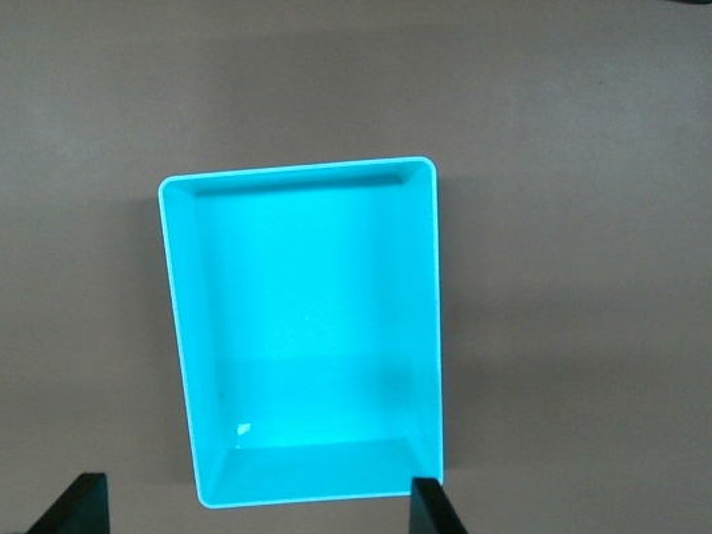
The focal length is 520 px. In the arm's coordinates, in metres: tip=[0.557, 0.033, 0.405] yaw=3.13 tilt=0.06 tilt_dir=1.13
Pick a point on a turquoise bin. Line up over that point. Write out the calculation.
Turquoise bin: pixel (304, 272)
Spot straight below the gripper: (293, 292)
Error right in the picture ≈ 0.012 m
Error up in the picture ≈ 0.022 m
Picture right, in the arm's axes = (cos(yaw), sin(yaw)) = (cos(3.13), sin(3.13)) = (-1.000, 0.012)
Picture up, in the arm's axes = (-sin(yaw), cos(yaw)) = (-0.012, -1.000)
Move = error right × picture right + error up × picture up = 0.012 × (-1.000, 0.012) + 0.022 × (-0.012, -1.000) = (-0.012, -0.022) m
New position = tip + move = (0.557, 0.033) + (-0.012, -0.022) = (0.545, 0.011) m
Length of the move = √((-0.012)² + (-0.022)²) = 0.025 m
Lined up before moving (within 0.02 m)? 0.025 ≥ 0.02, so no
